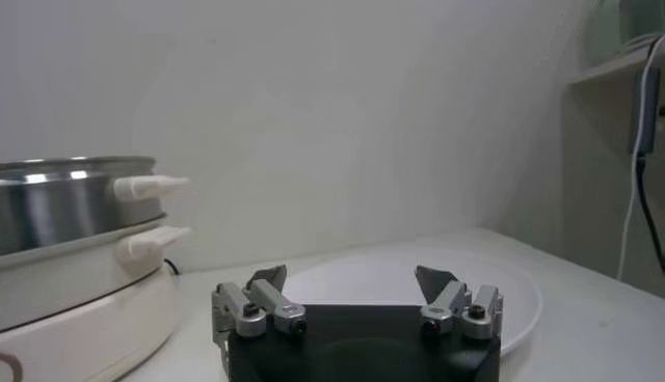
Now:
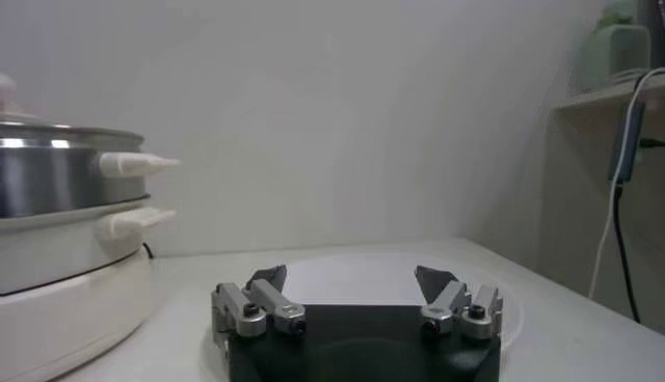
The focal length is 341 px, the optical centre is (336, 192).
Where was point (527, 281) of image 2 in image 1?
[549, 266]
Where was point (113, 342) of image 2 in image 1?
[143, 357]
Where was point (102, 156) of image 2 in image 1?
[115, 182]
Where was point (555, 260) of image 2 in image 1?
[582, 241]
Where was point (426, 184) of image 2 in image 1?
[439, 176]
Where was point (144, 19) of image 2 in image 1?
[149, 46]
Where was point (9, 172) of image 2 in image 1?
[34, 206]
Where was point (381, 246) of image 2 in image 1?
[399, 243]
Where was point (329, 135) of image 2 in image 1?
[337, 138]
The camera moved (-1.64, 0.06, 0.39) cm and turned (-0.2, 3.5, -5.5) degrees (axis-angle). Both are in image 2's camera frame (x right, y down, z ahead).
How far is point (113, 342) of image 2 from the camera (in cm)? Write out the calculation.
Match in image 1: (143, 357)
Lens distortion: small
Without the rotation = (143, 357) rotated by (0.2, -3.5, 5.5) degrees = (99, 341)
Shift in x = 99 - 113 = -14 px
Pixels from centre = 99 - 336 = -237 px
Depth = (focal length · move right - pixels from centre · move ahead) / shift = (341 · (-1.64) - (-237) · 0.39) / (-14) = (-559.24 - (-92.43)) / (-14) = -466.81 / (-14) = 33.3 cm
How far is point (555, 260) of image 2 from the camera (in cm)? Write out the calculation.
Match in image 1: (582, 241)
Lens distortion: small
Without the rotation = (582, 241) rotated by (0.2, -3.5, 5.5) degrees = (546, 259)
Shift in x = 546 - 555 = -9 px, too small to triangulate
Estimated depth ≈ 80.3 cm
